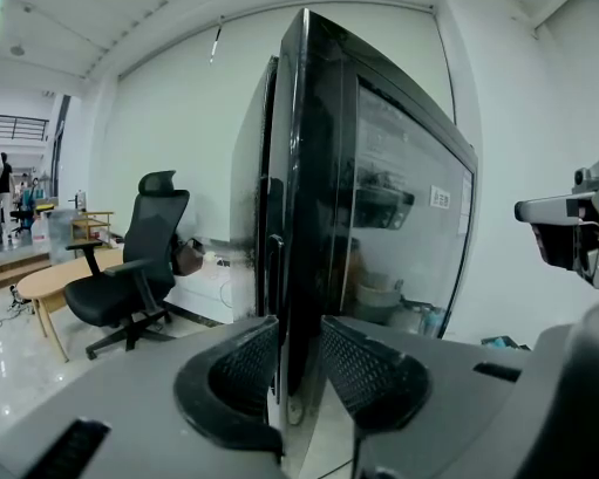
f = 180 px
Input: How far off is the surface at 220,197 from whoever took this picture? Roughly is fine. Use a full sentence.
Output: The camera sees the surface at 220,197 at a depth of 114 centimeters.
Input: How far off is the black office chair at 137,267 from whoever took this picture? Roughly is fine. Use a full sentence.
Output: The camera sees the black office chair at 137,267 at a depth of 60 centimeters.
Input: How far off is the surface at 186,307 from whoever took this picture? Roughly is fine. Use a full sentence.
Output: The camera sees the surface at 186,307 at a depth of 118 centimeters.
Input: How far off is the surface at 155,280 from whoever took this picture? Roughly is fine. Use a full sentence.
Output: The camera sees the surface at 155,280 at a depth of 87 centimeters.
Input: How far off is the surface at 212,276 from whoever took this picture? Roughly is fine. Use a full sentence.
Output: The camera sees the surface at 212,276 at a depth of 110 centimeters.
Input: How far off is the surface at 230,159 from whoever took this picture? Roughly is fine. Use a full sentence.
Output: The camera sees the surface at 230,159 at a depth of 108 centimeters.
